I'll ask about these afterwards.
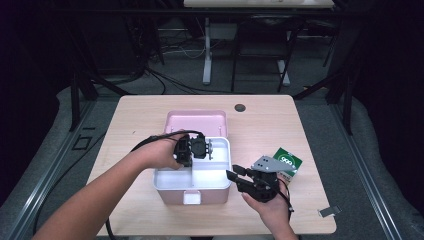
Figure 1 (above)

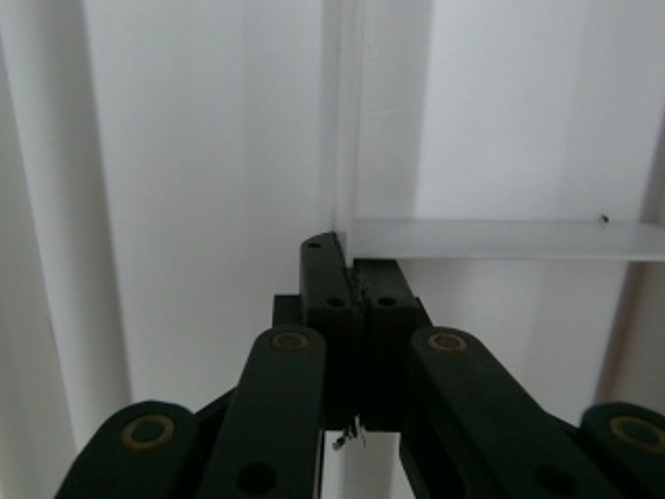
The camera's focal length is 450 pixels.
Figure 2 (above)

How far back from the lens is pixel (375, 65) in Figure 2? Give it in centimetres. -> 12 centimetres
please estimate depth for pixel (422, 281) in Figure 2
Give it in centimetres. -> 15 centimetres
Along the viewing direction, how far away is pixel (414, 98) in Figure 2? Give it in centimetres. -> 13 centimetres
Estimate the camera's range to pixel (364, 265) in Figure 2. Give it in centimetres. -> 10 centimetres
